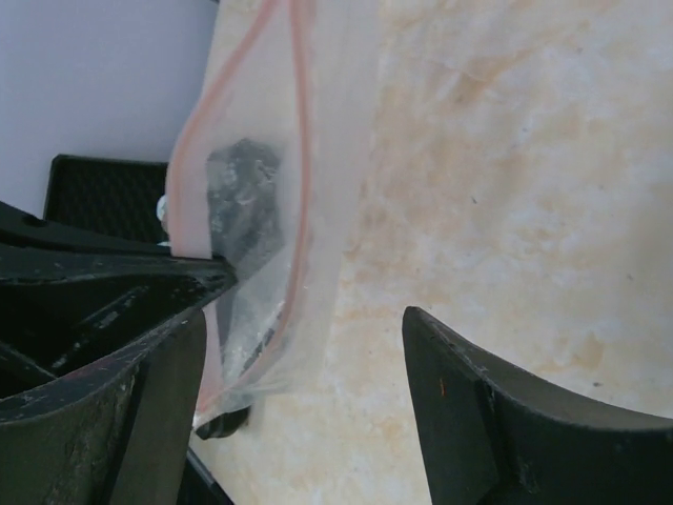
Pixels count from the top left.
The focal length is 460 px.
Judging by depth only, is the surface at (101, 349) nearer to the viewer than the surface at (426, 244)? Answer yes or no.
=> yes
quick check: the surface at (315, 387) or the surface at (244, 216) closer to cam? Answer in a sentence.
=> Looking at the surface at (315, 387) and the surface at (244, 216), the camera sits closer to the surface at (244, 216).
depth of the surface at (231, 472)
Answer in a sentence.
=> The surface at (231, 472) has a depth from the camera of 0.520m.
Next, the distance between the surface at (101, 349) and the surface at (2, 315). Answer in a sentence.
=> The distance from the surface at (101, 349) to the surface at (2, 315) is 0.038m.
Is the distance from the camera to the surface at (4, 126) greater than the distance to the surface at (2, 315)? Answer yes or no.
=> yes
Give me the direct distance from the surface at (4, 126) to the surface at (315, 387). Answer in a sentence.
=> The direct distance between the surface at (4, 126) and the surface at (315, 387) works out to 0.611m.
